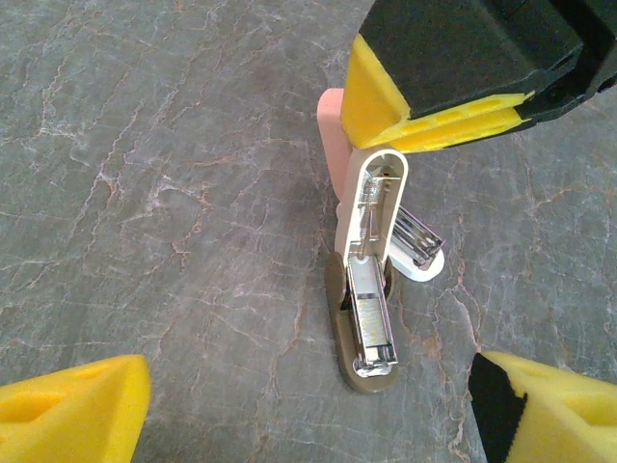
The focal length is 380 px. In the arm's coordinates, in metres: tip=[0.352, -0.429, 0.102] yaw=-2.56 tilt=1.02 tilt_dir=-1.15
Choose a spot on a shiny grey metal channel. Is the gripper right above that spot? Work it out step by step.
Shiny grey metal channel: pixel (371, 322)
Spot straight below the gripper: (263, 410)
Error right in the picture ~ 0.046 m
Error up in the picture ~ 0.037 m
Picture right, in the arm's axes = (cos(yaw), sin(yaw)) = (cos(-2.56), sin(-2.56)) = (-0.836, -0.549)
Picture up, in the arm's axes = (-sin(yaw), cos(yaw)) = (0.549, -0.836)
Move = error right * picture right + error up * picture up = 0.046 * (-0.836, -0.549) + 0.037 * (0.549, -0.836) = (-0.018, -0.056) m
Target = tip + move = (0.352, -0.429) + (-0.018, -0.056) = (0.334, -0.485) m
Distance to move = sqrt((-0.018)**2 + (-0.056)**2) = 0.059 m
Lined up (within 0.02 m)? 0.059 >= 0.02, so no
